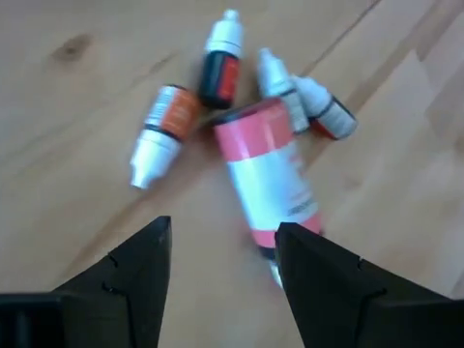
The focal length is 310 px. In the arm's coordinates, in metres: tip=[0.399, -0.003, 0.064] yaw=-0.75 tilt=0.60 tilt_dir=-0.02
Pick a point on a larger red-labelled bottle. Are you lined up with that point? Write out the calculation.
Larger red-labelled bottle: pixel (266, 178)
Where the gripper would land if lowered straight down: (171, 219)
Offset right in the picture ≈ 0.033 m
Offset up in the picture ≈ 0.020 m
Picture right, in the arm's axes = (cos(yaw), sin(yaw)) = (cos(-0.75), sin(-0.75)) = (0.732, -0.682)
Picture up, in the arm's axes = (-sin(yaw), cos(yaw)) = (0.682, 0.732)
Move = offset right × picture right + offset up × picture up = 0.033 × (0.732, -0.682) + 0.020 × (0.682, 0.732) = (0.038, -0.008) m
Goal = tip + move = (0.399, -0.003) + (0.038, -0.008) = (0.437, -0.011) m
Distance to move = √(0.038² + (-0.008)²) = 0.039 m
Lined up (within 0.02 m)? 0.039 ≥ 0.02, so no
